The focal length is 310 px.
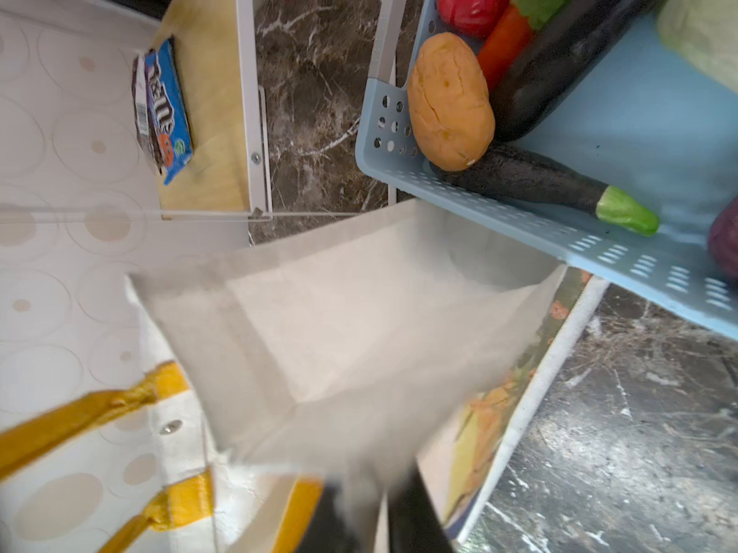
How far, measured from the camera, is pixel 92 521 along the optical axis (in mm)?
575

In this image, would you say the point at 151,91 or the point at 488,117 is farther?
the point at 151,91

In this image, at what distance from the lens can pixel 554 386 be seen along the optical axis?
249 mm

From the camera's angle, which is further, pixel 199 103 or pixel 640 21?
pixel 199 103

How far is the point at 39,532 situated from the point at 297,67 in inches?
32.08

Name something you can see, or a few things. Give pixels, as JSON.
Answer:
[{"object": "bag", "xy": [363, 325]}, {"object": "blue basket", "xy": [626, 249]}]

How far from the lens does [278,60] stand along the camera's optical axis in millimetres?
478

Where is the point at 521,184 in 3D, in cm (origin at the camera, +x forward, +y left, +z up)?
(21.8, -10.9, 6.2)

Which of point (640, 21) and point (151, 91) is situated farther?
point (151, 91)

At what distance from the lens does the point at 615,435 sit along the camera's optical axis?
0.735ft

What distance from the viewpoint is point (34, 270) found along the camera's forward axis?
18.71 inches

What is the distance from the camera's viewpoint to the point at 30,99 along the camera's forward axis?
44.7 centimetres

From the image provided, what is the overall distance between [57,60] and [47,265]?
28.4 cm

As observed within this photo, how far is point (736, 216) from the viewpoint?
0.142 m

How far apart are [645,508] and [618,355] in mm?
103

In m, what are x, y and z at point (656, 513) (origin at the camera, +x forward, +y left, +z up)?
(0.212, -0.200, -0.155)

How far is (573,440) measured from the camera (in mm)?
244

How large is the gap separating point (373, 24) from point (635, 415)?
0.416m
